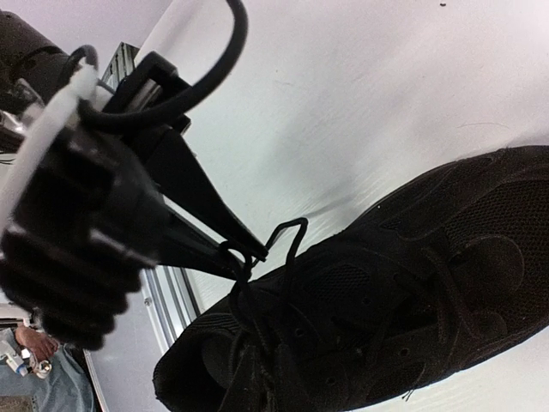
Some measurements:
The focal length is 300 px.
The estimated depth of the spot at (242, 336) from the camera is 12 cm.
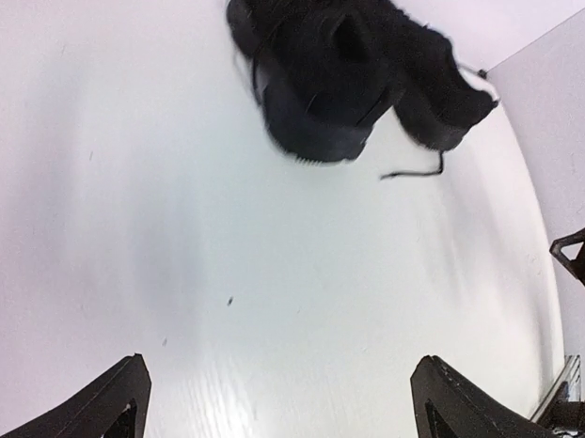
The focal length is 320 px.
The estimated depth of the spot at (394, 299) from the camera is 31 cm.
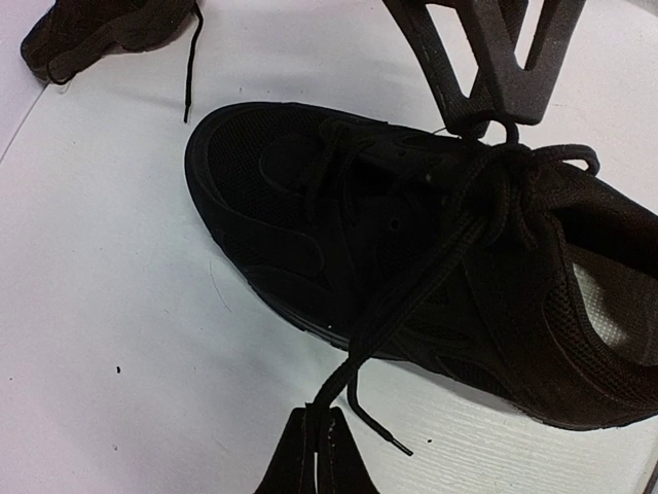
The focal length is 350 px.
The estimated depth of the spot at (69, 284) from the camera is 23 cm.
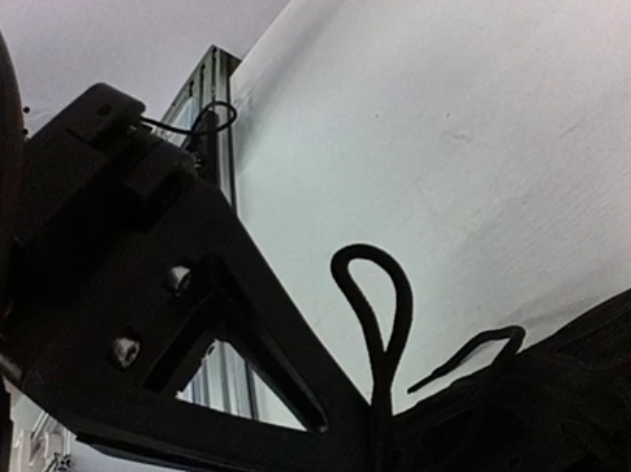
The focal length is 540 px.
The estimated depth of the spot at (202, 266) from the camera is 13 cm.
